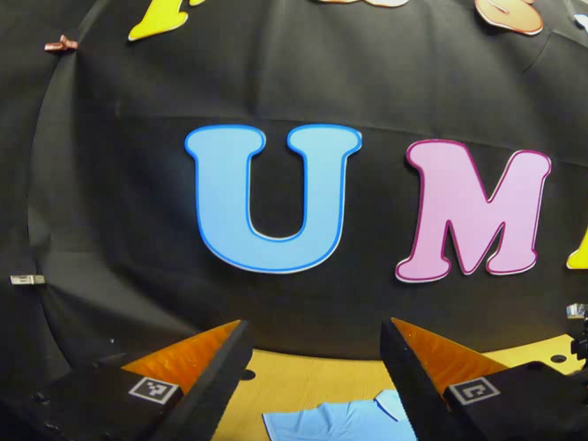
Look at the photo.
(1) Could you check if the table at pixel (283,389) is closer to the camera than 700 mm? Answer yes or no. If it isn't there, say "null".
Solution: yes
